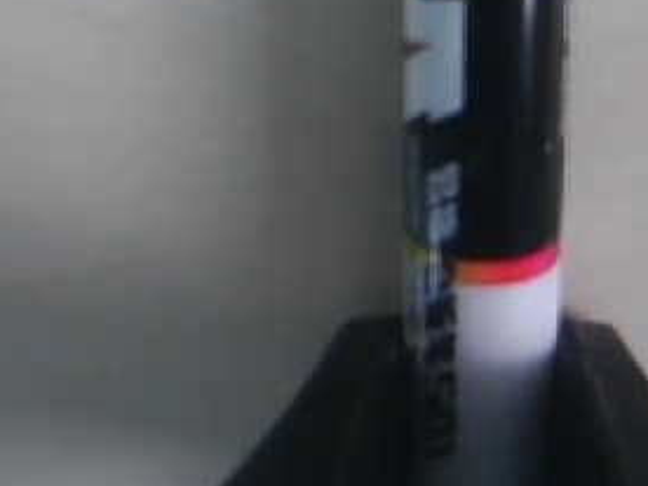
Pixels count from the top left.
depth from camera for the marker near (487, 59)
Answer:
94 millimetres
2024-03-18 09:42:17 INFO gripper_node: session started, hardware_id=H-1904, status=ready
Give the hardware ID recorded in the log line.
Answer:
The hardware ID is H-1904.
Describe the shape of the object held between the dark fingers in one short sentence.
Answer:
It is a long, thin cylinder.
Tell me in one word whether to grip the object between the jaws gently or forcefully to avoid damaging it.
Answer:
Gently
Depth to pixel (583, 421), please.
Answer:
96 millimetres
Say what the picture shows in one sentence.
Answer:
A blurry close-up shows a black and white marker-like cylinder with a red-orange band, between two dark gripper fingers against a plain greyish surface.
